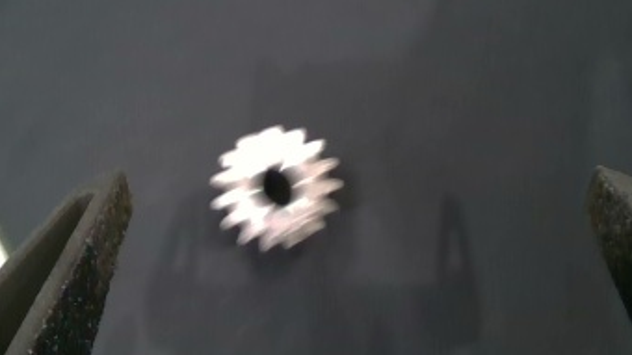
Please tell me the depth of point <378, 144> as seen from the camera. No need to be exact. Tell me briefly.
The estimated depth of point <378, 144> from the camera is 243 millimetres.
depth of point <45, 181>
No need to be exact. Tell me briefly.
The distance between the lens and point <45, 181> is 236 millimetres.
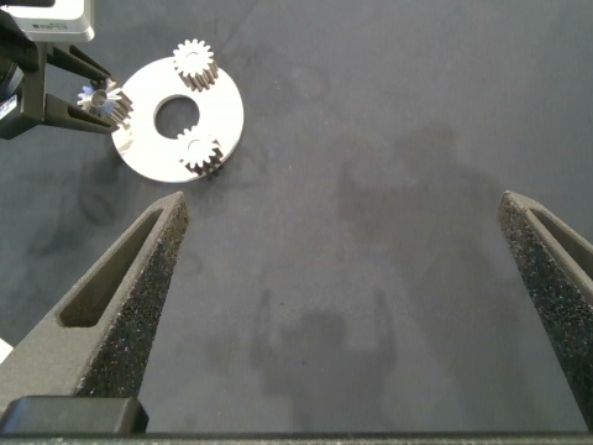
Please tell me the depth of point <510, 419> as seen from the camera. No need to be exact. Tell me briefly.
The estimated depth of point <510, 419> from the camera is 348 millimetres.
depth of point <63, 205>
No need to be exact. Tell me briefly.
The distance between the lens and point <63, 205> is 415 millimetres.
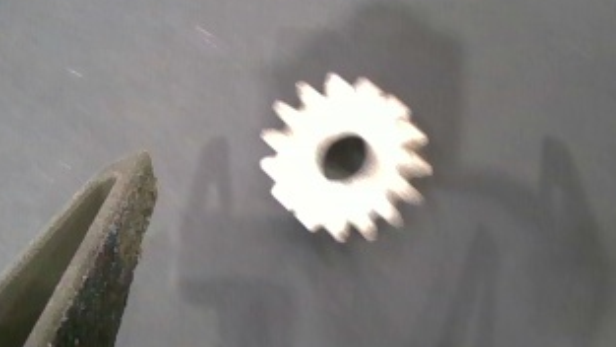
Please tell me the depth of point <205, 77> as seen from the camera. No need to be exact. Tell me briefly.
The estimated depth of point <205, 77> from the camera is 196 millimetres.
depth of point <73, 176>
No need to be exact. Tell me briefly.
The distance between the lens and point <73, 176> is 205 millimetres.
